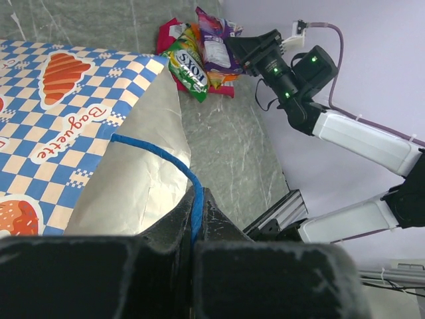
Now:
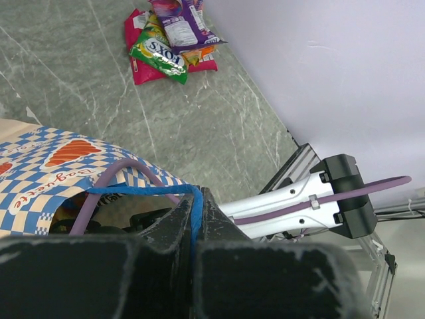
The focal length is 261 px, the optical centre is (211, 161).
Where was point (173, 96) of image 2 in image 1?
[187, 110]
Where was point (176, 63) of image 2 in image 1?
[200, 80]
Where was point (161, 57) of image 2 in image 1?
[187, 70]
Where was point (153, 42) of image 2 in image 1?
[183, 54]
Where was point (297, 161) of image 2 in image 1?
[286, 205]
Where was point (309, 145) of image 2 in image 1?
[299, 191]
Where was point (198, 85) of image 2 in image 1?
[213, 107]
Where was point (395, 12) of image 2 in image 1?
[409, 93]
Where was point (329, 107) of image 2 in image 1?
[328, 161]
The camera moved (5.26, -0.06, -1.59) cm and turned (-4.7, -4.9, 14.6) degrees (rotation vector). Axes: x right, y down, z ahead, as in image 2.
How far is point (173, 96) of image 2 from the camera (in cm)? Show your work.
Match in image 1: (187, 110)
Lens distortion: small
Corrected for the turn = (187, 110) rotated by (4.7, 4.9, -14.6) degrees = (194, 93)
Disparity in x = 194 - 173 = 21 px
Pixels from centre = 194 - 211 = -17 px
Depth = (focal length × move right - pixels from centre × move ahead) / disparity = (261 × 5.26 - (-17) × (-1.59)) / 21 = (1372.86 - 27.03) / 21 = 1345.83 / 21 = 64.1 cm
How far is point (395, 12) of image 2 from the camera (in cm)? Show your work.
Match in image 1: (409, 93)
Lens distortion: small
Corrected for the turn = (409, 93) rotated by (4.7, 4.9, -14.6) degrees = (425, 7)
Disparity in x = 425 - 395 = 30 px
Pixels from centre = 425 - 211 = 214 px
Depth = (focal length × move right - pixels from centre × move ahead) / disparity = (261 × 5.26 - 214 × (-1.59)) / 30 = (1372.86 - (-340.26)) / 30 = 1713.12 / 30 = 57.1 cm
